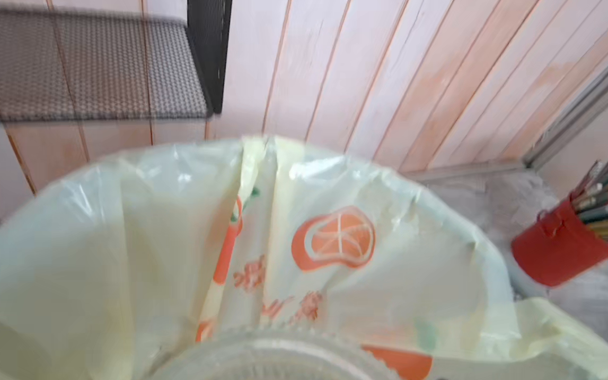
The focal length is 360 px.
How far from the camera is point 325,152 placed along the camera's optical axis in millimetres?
190

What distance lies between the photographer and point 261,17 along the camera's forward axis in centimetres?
35.7

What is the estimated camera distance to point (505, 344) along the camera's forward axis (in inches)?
6.57

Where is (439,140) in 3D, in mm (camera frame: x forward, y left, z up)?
(621, -226, 77)

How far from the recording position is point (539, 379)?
16.0cm

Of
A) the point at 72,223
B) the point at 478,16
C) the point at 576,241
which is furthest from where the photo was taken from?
the point at 576,241

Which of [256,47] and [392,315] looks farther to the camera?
[256,47]

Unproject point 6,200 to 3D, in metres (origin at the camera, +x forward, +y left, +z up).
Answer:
(0.383, 0.341, -0.011)

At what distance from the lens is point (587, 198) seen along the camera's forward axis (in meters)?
0.491

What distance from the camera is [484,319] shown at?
0.174 m

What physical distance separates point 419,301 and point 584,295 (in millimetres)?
534

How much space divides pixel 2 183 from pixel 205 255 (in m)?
0.335

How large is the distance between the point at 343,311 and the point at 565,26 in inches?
21.14

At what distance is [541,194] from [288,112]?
1.769 ft

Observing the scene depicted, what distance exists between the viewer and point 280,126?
464 mm

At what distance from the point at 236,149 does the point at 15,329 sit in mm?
108

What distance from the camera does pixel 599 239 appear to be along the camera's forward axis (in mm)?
488

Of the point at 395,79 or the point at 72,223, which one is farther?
the point at 395,79

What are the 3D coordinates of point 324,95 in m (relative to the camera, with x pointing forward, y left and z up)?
(0.458, -0.023, 0.112)

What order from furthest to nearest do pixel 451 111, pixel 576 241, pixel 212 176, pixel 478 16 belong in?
1. pixel 451 111
2. pixel 576 241
3. pixel 478 16
4. pixel 212 176

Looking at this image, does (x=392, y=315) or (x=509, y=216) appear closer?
(x=392, y=315)

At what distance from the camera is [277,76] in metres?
0.412

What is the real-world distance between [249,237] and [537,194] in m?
0.686
